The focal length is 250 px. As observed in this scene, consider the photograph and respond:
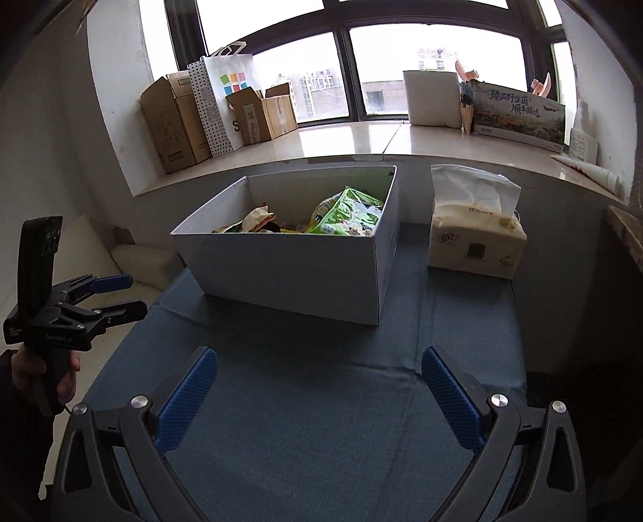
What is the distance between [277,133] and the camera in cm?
76.1

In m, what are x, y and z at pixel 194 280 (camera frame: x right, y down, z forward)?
(-0.224, 0.006, 0.416)

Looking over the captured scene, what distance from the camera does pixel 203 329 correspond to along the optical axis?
0.322m

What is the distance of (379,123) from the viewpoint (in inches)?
26.25

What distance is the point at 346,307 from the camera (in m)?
0.269

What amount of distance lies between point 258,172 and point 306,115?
0.605m

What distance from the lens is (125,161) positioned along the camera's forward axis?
0.654 meters

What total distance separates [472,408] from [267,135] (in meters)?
0.881

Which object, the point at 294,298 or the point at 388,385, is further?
the point at 294,298

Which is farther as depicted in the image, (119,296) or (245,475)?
(119,296)

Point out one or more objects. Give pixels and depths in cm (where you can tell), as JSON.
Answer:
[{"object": "windowsill", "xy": [361, 137]}, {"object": "tissue pack", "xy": [474, 228], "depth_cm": 25.5}, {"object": "paper bag", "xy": [226, 96], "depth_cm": 64.6}, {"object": "printed carton", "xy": [519, 115]}, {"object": "white box", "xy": [431, 98], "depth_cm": 50.4}]

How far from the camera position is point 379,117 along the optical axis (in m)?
0.758

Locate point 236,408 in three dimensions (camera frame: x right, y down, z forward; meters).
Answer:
(-0.085, 0.138, 0.225)

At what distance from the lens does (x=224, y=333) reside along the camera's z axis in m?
0.310

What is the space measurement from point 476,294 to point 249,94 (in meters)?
0.829

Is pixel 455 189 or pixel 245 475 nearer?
pixel 245 475

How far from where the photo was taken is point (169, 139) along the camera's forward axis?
0.707m

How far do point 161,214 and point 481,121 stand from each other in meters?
1.027
